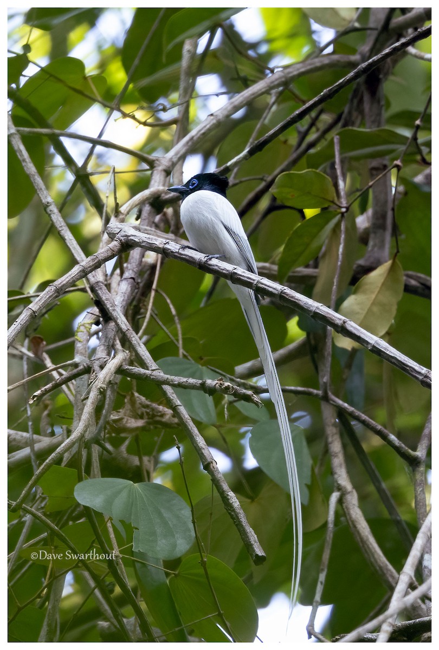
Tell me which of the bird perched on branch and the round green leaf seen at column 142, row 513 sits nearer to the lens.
round green leaf
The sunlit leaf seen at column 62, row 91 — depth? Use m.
0.924
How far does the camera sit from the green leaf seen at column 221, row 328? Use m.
0.928
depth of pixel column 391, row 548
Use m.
0.892
